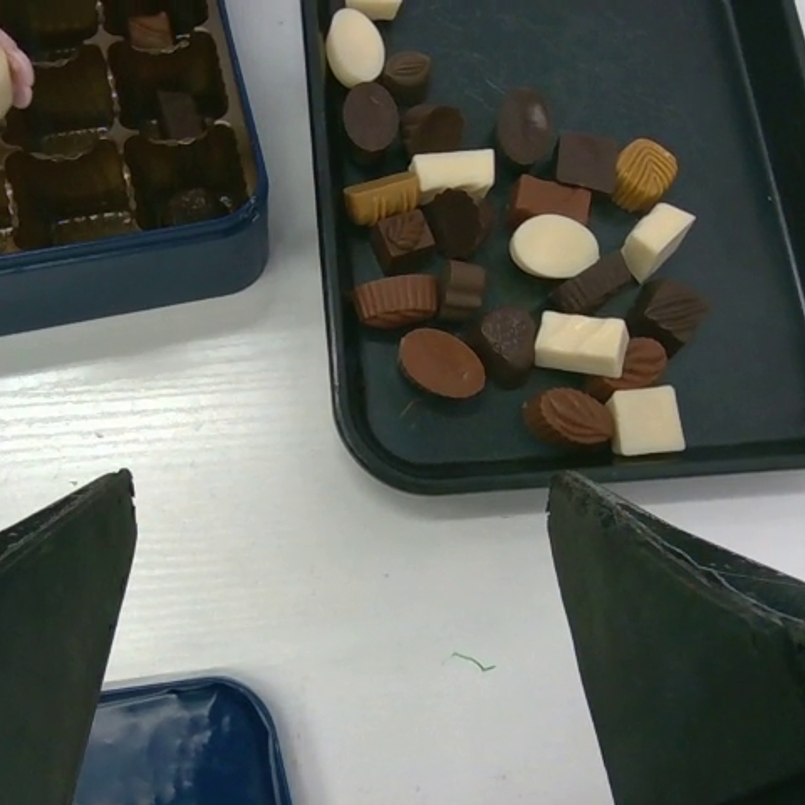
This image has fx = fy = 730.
If someone blew on the black tray seen at (683, 74) from the side facing away from the middle of the photo, which way would it drift in the image, right or left?
(1) left
(2) right
1

Trimming one side off the image so that the black tray seen at (683, 74) stays in, which side goes, the left or right?
(1) left
(2) right
1

